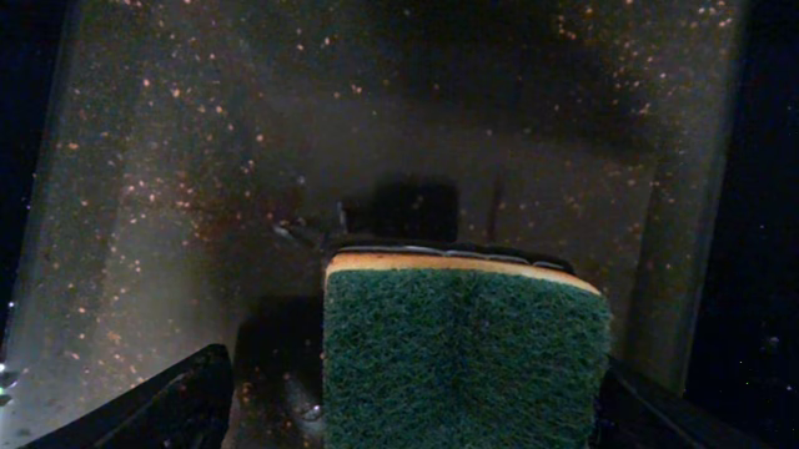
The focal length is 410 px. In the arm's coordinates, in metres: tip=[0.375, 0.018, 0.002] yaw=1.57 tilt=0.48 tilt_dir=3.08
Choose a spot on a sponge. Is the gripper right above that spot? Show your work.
Sponge: at (462, 349)
Spot straight below the gripper: (398, 368)
Gap right in the picture ≈ 0.011 m
Gap up in the picture ≈ 0.011 m
Picture right, in the arm's axes = (cos(yaw), sin(yaw)) = (cos(1.57), sin(1.57)) = (0.001, 1.000)
Picture up, in the arm's axes = (-sin(yaw), cos(yaw)) = (-1.000, 0.001)
Move = gap right × picture right + gap up × picture up = 0.011 × (0.001, 1.000) + 0.011 × (-1.000, 0.001) = (-0.011, 0.011) m
New position = tip + move = (0.375, 0.018) + (-0.011, 0.011) = (0.364, 0.029) m
Length of the move = √((-0.011)² + 0.011²) = 0.016 m
Lined up (within 0.02 m)? 0.016 < 0.02, so yes
